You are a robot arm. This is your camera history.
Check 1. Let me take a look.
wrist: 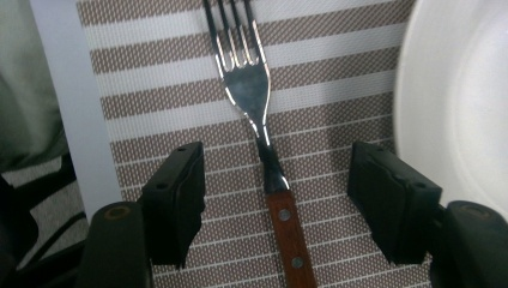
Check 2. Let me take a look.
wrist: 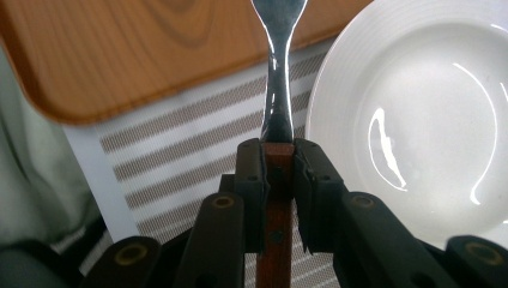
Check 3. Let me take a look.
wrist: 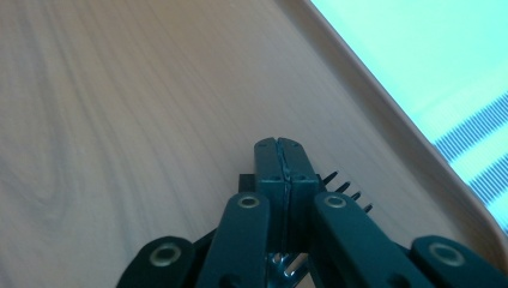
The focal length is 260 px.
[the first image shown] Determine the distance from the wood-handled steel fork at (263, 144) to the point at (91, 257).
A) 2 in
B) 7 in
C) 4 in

C)

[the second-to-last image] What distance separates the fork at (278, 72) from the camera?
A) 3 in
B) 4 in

B)

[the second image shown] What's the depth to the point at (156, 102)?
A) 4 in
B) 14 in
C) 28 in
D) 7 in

D)

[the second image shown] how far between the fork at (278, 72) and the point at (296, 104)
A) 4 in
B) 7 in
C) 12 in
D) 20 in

A)

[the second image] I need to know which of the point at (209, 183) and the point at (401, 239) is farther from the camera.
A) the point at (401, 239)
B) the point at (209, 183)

B)

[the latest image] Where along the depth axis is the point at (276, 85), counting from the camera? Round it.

5 in

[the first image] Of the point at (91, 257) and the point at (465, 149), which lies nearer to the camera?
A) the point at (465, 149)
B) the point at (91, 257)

B)

